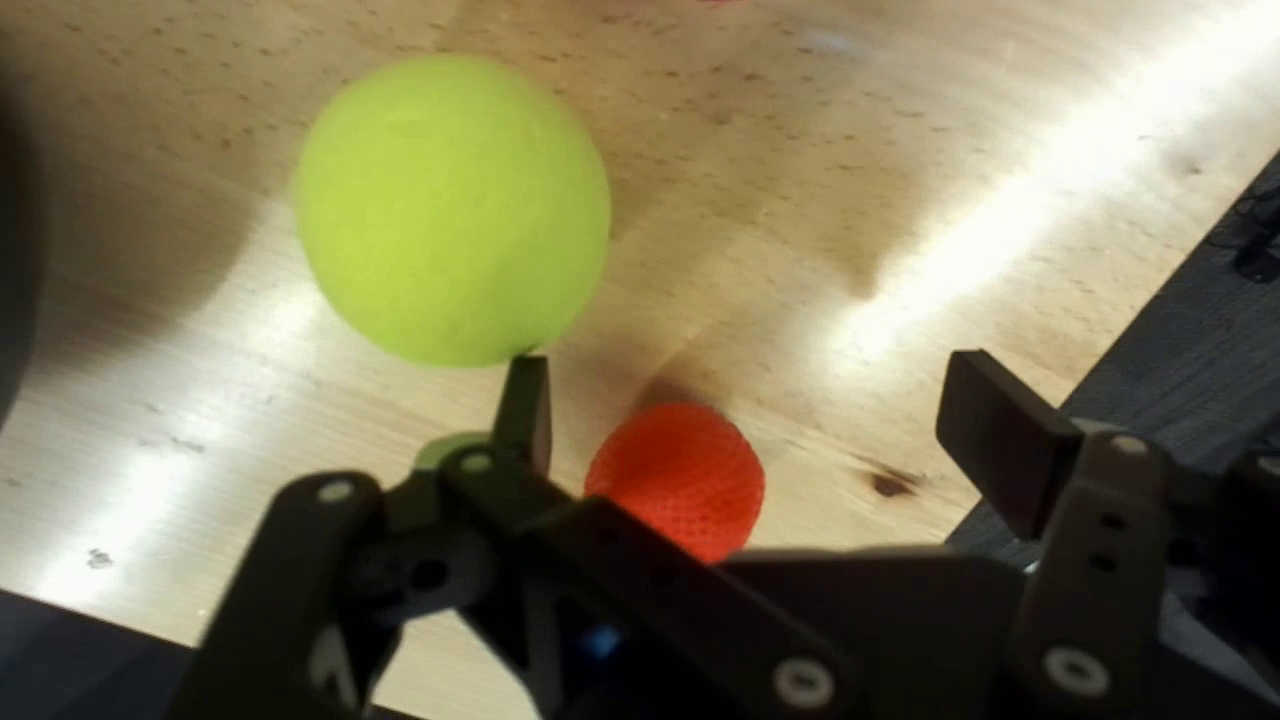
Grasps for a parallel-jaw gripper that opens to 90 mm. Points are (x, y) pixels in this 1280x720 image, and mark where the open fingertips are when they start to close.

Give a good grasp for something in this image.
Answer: [[306, 53], [620, 326]]

